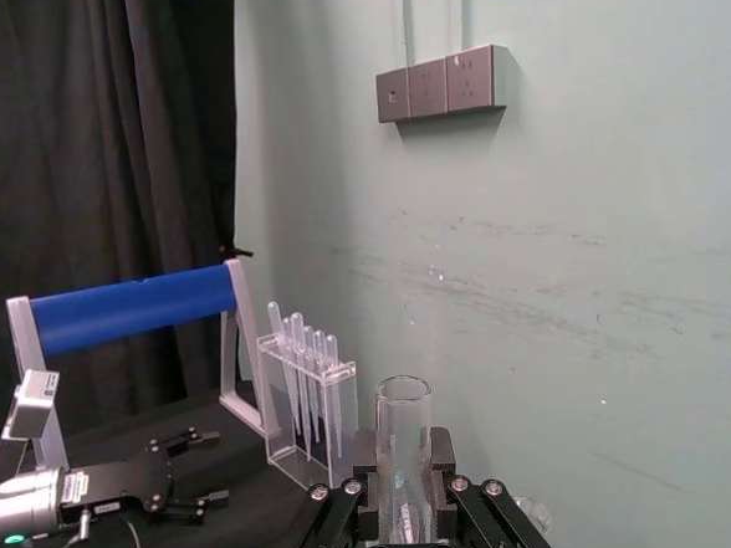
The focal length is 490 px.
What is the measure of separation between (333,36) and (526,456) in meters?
0.932

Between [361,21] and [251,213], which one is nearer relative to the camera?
[361,21]

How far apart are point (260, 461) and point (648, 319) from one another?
57.5 cm

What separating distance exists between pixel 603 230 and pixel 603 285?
0.078 meters

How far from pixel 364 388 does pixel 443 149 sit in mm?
619

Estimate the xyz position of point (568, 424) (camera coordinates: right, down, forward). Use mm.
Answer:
(323, 239, 769)

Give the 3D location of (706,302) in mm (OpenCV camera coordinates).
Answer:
(416, 35, 585)

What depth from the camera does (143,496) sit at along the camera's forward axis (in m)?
0.477

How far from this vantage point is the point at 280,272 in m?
1.447

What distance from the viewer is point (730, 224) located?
0.552 metres

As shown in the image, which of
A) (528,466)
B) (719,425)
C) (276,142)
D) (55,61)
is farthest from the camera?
(276,142)

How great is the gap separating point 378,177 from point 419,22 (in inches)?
11.88

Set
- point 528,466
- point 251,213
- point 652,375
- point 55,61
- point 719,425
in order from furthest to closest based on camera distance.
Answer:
point 251,213 → point 55,61 → point 528,466 → point 652,375 → point 719,425

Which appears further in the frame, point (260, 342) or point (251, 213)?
point (251, 213)

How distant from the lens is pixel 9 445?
405 mm

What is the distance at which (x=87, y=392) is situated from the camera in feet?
3.969

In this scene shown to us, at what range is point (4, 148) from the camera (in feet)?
3.548

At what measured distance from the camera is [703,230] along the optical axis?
1.889ft

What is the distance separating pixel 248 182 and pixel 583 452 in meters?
1.179

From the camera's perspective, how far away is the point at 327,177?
1174 millimetres

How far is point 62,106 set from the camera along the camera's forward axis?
1096 millimetres

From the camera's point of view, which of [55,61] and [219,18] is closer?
[55,61]

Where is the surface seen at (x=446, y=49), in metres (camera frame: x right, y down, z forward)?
(0.138, -0.382, 0.823)
